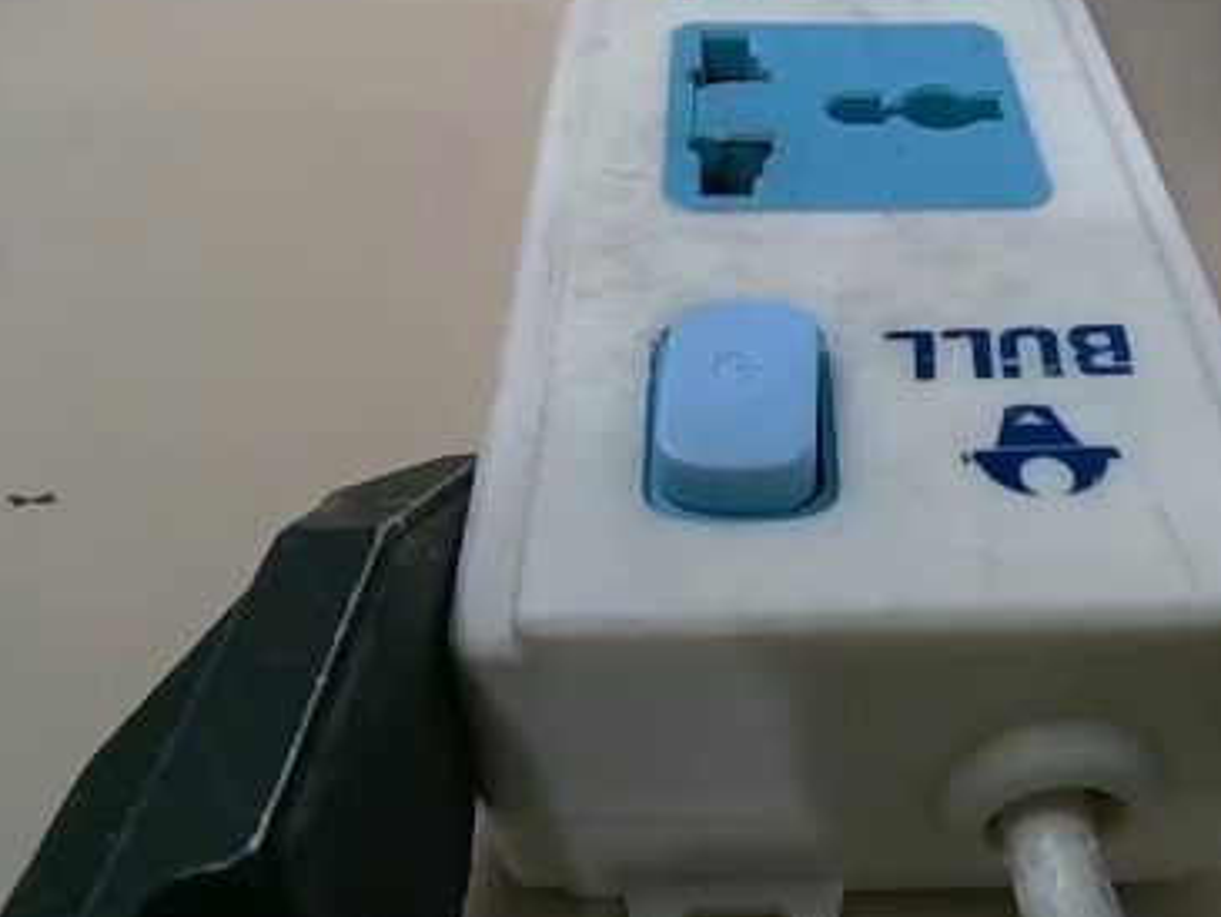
Operator: Of the two upright gridlines in a rule-of-thirds overlay, which one, right or left, is more distant from the charger?
Robot: Left.
Operator: If the screen darkens row by row starting at the bottom, which of the charger or the blue switch goes dark first?
Robot: The charger.
Operator: Dragging the charger to the left in the image: away from the centre or toward the centre?
Robot: Toward the centre.
